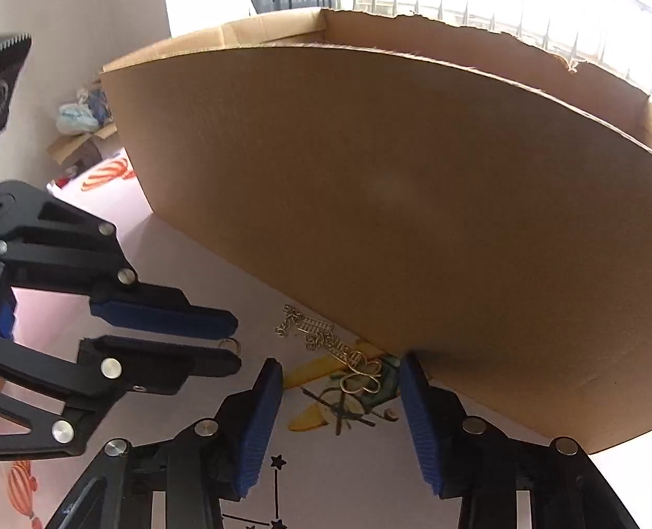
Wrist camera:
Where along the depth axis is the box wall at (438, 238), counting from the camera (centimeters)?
around 7.7 centimetres
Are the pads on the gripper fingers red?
No, they're blue
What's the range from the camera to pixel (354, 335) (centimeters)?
around 14.7 centimetres
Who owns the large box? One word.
Unknown
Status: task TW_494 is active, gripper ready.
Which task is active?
TW_494
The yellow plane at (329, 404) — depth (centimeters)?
around 12.6 centimetres
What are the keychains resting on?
A pale printed surface
